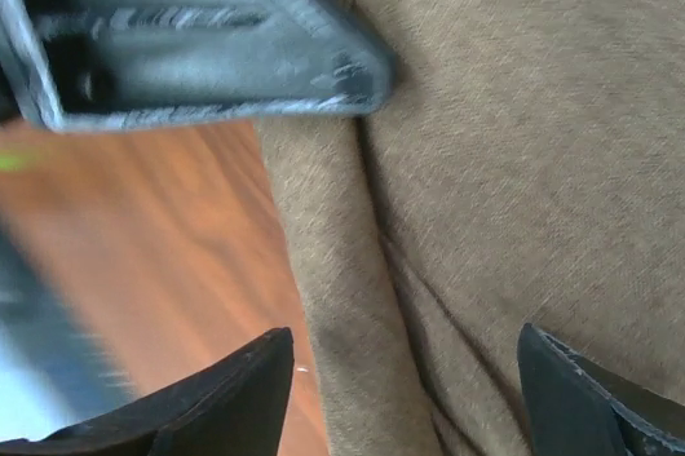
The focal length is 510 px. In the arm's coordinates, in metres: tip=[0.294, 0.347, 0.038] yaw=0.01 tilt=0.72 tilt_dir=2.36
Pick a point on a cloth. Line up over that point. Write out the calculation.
Cloth: pixel (580, 168)
Going straight down, the gripper lands at: (445, 305)
Gap right in the picture ~ 0.038 m
Gap up in the picture ~ 0.050 m
Picture right, in the arm's axes = (cos(yaw), sin(yaw)) = (cos(0.01), sin(0.01)) = (1.000, 0.010)
Picture up, in the arm's axes = (-sin(yaw), cos(yaw)) = (-0.010, 1.000)
Move = gap right * picture right + gap up * picture up = 0.038 * (1.000, 0.010) + 0.050 * (-0.010, 1.000) = (0.037, 0.050) m
New position = tip + move = (0.294, 0.347) + (0.037, 0.050) = (0.331, 0.397) m
Length of the move = sqrt(0.037**2 + 0.050**2) = 0.062 m
Lined up before the move (within 0.02 m)? 0.062 >= 0.02, so no
